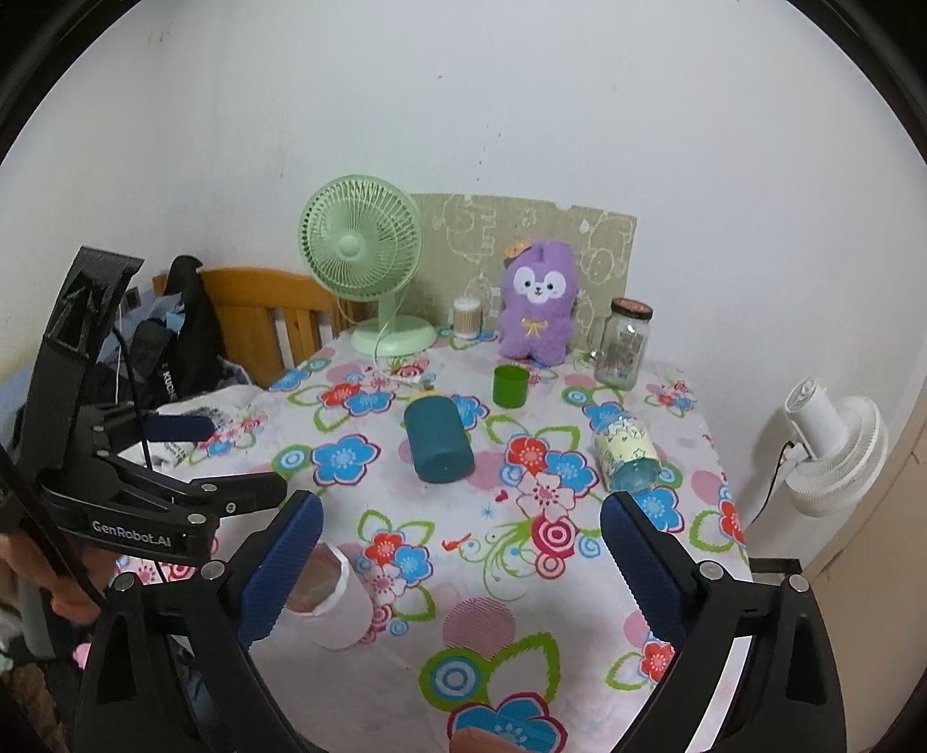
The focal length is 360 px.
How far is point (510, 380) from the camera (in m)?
0.522
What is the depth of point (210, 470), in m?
0.367
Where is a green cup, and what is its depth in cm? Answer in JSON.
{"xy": [510, 380], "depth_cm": 52.2}
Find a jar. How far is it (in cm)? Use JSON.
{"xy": [626, 331], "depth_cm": 50.9}
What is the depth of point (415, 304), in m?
0.755
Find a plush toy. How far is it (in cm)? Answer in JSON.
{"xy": [539, 281], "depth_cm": 58.3}
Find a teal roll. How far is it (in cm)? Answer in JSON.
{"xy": [442, 456], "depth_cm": 35.8}
